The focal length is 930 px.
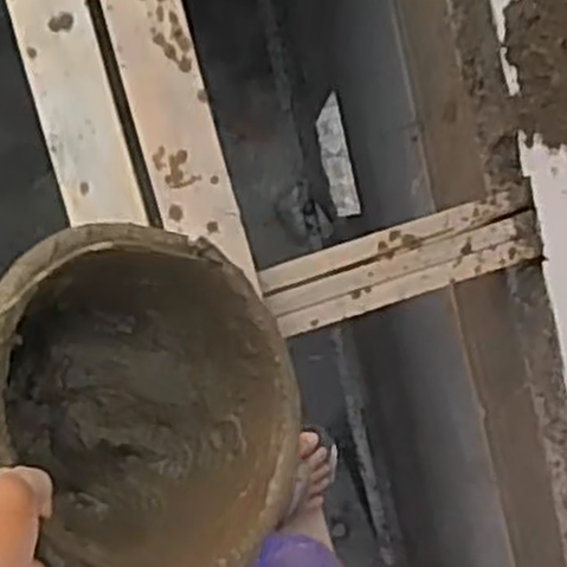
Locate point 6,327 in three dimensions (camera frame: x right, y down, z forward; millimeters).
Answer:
(-162, 26, 539)

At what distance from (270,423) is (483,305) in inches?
41.60

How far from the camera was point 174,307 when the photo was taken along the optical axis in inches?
27.04

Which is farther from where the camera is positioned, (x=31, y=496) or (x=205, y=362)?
(x=205, y=362)

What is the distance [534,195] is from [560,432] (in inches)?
14.43

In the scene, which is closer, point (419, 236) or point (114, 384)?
point (114, 384)

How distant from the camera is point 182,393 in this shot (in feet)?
2.347

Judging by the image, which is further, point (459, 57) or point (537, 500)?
point (537, 500)

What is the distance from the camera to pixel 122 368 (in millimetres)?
689

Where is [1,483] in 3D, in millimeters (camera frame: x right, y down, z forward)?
(-147, 105, 473)

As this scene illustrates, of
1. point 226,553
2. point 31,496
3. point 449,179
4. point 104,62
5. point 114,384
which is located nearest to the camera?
point 31,496

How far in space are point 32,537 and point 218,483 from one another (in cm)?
23.1

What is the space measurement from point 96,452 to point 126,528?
0.061 m

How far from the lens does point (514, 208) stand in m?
1.393

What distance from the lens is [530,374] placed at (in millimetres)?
1458

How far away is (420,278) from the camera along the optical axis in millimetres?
1384

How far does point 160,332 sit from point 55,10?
0.777 metres

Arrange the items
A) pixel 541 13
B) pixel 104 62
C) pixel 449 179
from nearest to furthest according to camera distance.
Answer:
pixel 541 13, pixel 104 62, pixel 449 179

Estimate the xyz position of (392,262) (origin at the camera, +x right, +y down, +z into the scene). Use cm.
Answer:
(16.1, -2.9, 139.0)

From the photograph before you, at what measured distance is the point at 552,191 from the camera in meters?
1.273

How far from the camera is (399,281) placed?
1.392 metres

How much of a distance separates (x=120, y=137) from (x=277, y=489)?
30.78 inches

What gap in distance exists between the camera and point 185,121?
1.317m
